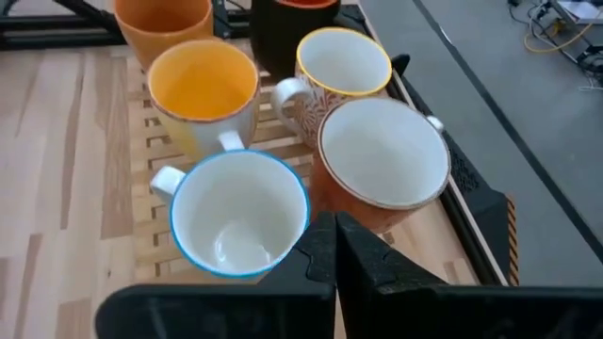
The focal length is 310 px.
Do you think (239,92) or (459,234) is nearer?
(239,92)

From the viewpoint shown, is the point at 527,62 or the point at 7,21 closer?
the point at 7,21

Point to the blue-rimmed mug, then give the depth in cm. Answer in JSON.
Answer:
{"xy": [239, 212], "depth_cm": 25.9}

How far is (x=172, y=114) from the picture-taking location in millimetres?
222

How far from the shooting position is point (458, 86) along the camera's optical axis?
2.01 metres

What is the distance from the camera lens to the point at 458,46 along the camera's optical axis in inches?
87.71

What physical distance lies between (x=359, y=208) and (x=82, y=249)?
0.41 meters

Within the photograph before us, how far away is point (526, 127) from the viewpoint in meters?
1.91

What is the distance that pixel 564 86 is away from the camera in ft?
7.12

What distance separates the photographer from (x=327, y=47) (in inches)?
11.51

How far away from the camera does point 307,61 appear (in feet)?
0.93

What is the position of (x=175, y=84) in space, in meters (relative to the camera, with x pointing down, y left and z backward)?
(-0.073, 0.109, -0.255)

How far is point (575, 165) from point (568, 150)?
110 mm

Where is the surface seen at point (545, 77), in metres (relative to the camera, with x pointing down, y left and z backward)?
(-0.675, -1.738, -2.189)

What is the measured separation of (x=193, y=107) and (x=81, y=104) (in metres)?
0.38

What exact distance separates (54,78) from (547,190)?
7.050 feet

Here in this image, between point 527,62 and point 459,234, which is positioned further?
point 527,62

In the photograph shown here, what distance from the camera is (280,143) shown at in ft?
1.12
